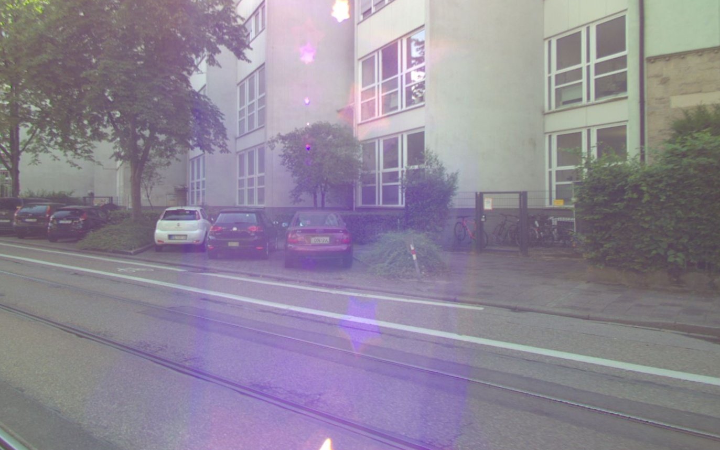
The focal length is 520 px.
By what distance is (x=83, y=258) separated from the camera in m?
14.7

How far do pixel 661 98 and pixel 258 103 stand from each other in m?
16.7

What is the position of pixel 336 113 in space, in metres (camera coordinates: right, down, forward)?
(-1.16, -5.25, 25.14)

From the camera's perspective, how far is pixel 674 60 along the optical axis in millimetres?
14670

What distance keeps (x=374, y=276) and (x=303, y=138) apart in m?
10.6

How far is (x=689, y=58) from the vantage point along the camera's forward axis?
14.5 meters

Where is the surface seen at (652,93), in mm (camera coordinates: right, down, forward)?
(7879, -3508, 14999)

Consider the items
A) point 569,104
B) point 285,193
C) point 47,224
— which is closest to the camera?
point 47,224

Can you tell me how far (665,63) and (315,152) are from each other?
11659mm

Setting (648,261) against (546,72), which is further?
(546,72)

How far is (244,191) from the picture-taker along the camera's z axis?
26.9 m

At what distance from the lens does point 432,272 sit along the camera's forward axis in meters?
11.5

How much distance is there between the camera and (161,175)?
33.4 metres

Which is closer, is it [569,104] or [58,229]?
[58,229]

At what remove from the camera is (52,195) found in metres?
40.0

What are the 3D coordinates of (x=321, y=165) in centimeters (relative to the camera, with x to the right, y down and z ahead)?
(-153, -227, 2034)

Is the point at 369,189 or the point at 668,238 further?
the point at 369,189

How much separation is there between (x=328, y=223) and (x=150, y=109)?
821 cm

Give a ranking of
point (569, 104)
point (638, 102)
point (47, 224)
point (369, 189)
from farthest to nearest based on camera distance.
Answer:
1. point (369, 189)
2. point (569, 104)
3. point (47, 224)
4. point (638, 102)

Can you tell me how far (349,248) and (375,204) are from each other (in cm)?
1059

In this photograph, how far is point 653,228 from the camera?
9812 millimetres

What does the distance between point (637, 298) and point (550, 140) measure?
1382cm

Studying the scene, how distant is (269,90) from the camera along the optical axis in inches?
924
